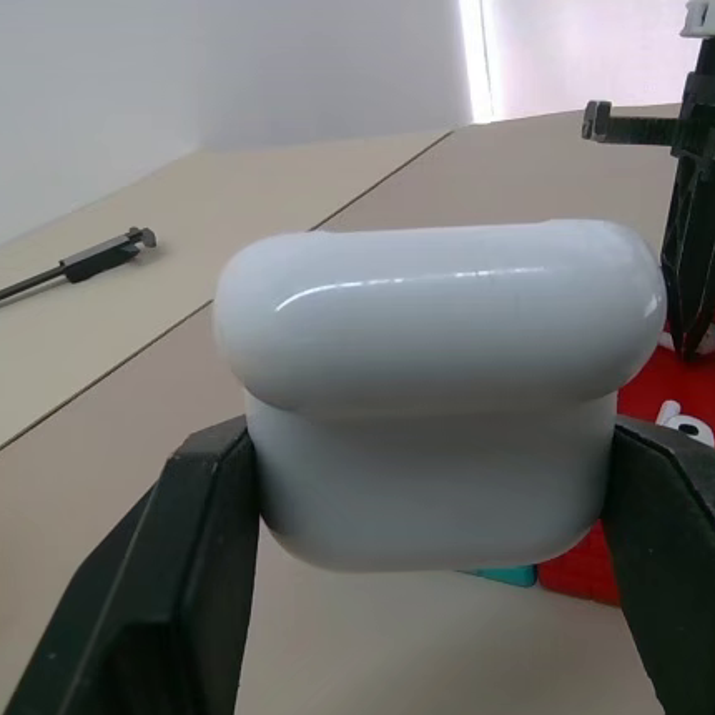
How wide does the glossy white pebble-shaped case measure?
Answer:
1.8 inches
What's the camera depth reading for the glossy white pebble-shaped case?
Answer:
2.9 inches
